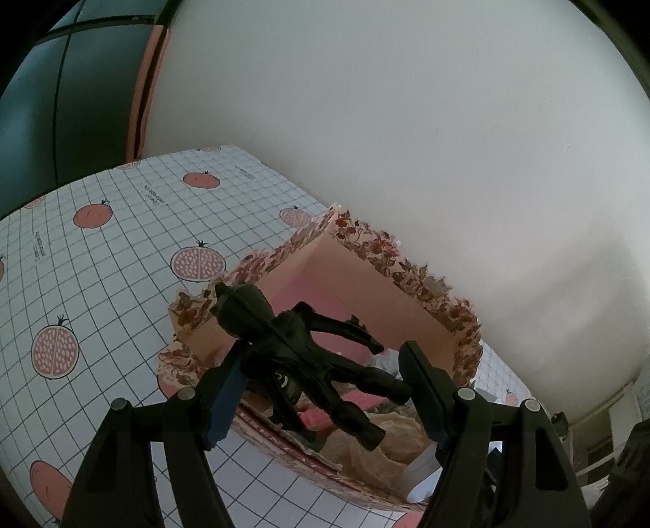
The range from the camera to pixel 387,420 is 16.0 centimetres.
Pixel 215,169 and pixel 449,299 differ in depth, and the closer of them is pixel 449,299.
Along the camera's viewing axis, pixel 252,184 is 46.1 centimetres out.
